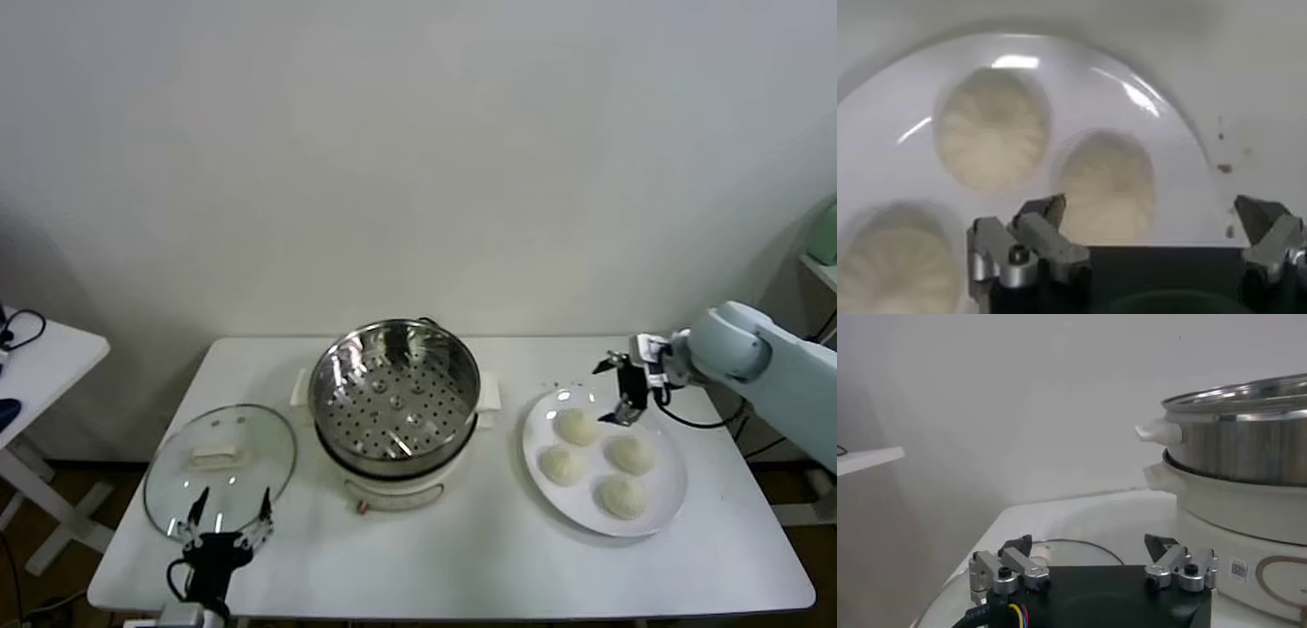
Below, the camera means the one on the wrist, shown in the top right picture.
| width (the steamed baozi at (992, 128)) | 0.082 m |
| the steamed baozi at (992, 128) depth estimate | 0.340 m |
